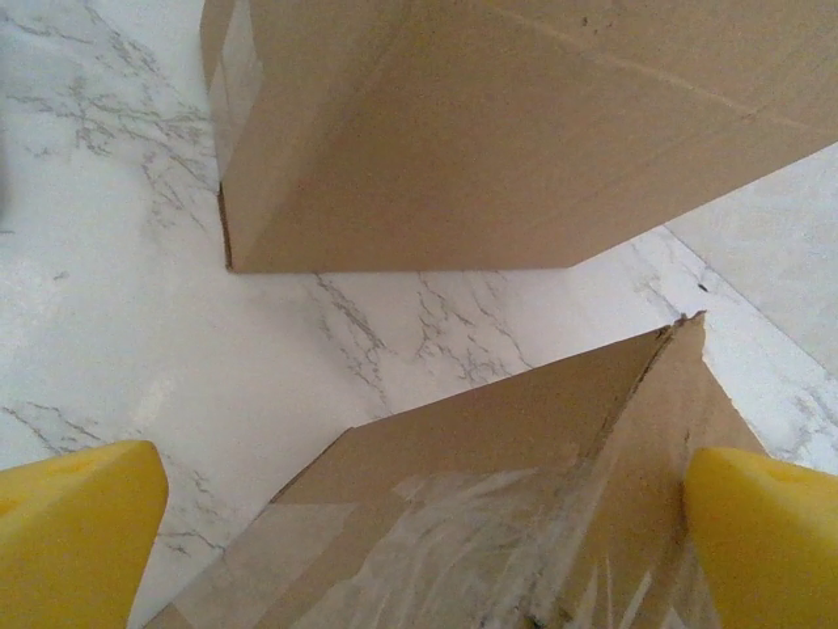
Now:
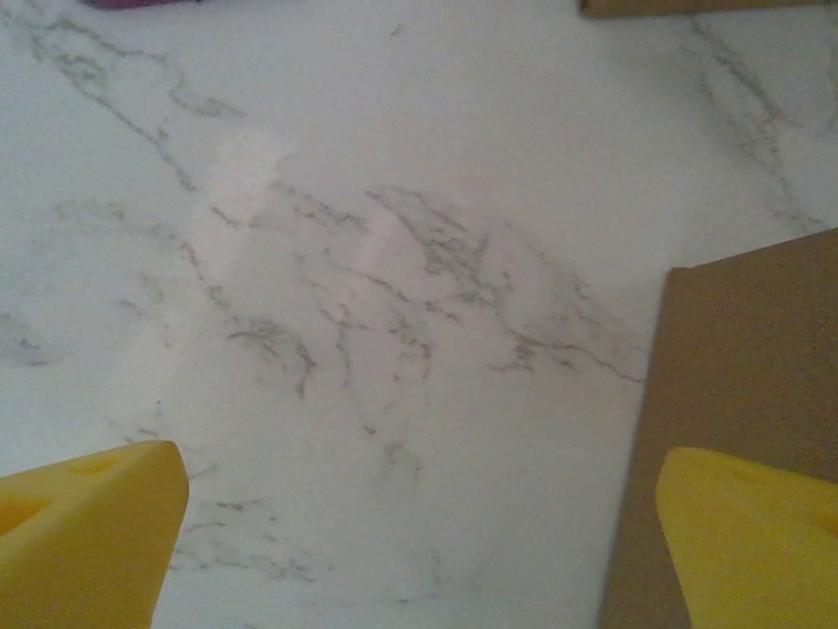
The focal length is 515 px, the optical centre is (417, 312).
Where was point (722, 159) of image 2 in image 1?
[334, 377]
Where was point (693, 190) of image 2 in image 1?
[308, 401]
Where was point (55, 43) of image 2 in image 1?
out of view
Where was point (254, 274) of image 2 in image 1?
out of view
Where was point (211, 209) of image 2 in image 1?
out of view
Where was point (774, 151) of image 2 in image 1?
[376, 371]
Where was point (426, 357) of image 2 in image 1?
hidden
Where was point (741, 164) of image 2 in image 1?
[349, 381]
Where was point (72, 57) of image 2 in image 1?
out of view
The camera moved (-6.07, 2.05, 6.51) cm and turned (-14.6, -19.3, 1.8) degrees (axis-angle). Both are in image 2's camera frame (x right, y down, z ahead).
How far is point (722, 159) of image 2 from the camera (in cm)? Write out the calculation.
In image 1: (334, 377)
Lens distortion: small
With the camera's turn undone = (334, 377) rotated by (14.6, 19.3, -1.8) degrees = (510, 244)
Disparity in x = 510 - 722 = -212 px
Pixels from centre = 510 - 417 = 93 px
Depth = (focal length * move right - pixels from centre * move ahead) / disparity = (515 * (-6.07) - 93 * 6.51) / (-212) = (-3126.05 - 605.43) / (-212) = -3731.48 / (-212) = 17.6 cm
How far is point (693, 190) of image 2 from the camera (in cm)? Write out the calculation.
In image 1: (308, 401)
Lens distortion: small
With the camera's turn undone = (308, 401) rotated by (14.6, 19.3, -1.8) degrees = (485, 268)
Disparity in x = 485 - 693 = -208 px
Pixels from centre = 485 - 417 = 68 px
Depth = (focal length * move right - pixels from centre * move ahead) / disparity = (515 * (-6.07) - 68 * 6.51) / (-208) = (-3126.05 - 442.68) / (-208) = -3568.73 / (-208) = 17.2 cm
